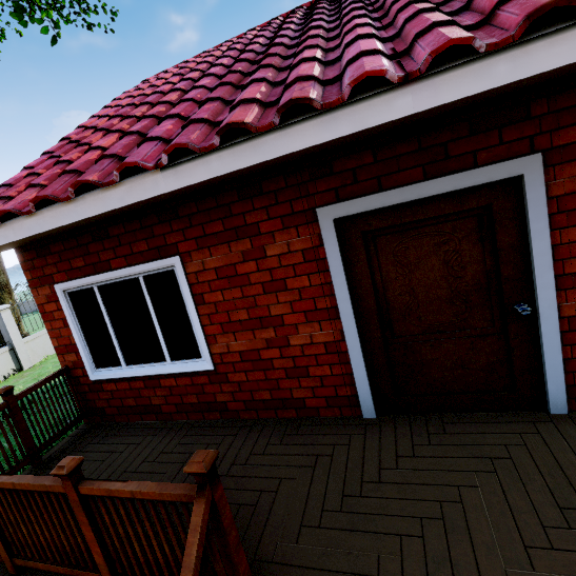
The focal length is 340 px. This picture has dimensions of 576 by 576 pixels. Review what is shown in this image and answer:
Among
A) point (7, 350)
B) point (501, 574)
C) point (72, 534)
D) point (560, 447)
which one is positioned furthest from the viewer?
point (7, 350)

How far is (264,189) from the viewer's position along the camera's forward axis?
324 cm

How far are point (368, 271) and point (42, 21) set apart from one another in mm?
9572

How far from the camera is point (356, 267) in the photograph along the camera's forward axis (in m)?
3.28

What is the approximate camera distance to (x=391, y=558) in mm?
2285

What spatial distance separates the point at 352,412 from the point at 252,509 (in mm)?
1395

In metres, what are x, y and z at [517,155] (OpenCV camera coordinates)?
(1.77, -1.04, 2.67)

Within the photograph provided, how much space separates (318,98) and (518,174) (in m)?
1.66

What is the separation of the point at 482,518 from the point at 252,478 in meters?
1.84

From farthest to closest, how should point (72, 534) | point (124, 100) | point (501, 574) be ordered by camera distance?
point (124, 100) → point (72, 534) → point (501, 574)

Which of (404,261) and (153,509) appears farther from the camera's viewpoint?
(404,261)

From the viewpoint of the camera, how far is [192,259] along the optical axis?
3682 mm

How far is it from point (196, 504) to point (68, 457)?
1.09 m

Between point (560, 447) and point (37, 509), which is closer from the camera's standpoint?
point (37, 509)

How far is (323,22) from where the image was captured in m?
4.20

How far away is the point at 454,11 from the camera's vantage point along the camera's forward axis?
2674 mm

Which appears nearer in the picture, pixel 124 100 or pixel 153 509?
pixel 153 509

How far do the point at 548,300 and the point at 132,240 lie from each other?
13.5 ft

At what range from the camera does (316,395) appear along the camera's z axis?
378 centimetres

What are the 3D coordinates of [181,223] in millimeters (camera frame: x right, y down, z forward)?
(-1166, -707, 3584)

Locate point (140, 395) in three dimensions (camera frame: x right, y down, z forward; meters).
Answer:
(-1.99, 1.43, 4.49)

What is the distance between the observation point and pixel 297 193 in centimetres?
317

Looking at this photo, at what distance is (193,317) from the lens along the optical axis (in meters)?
3.88
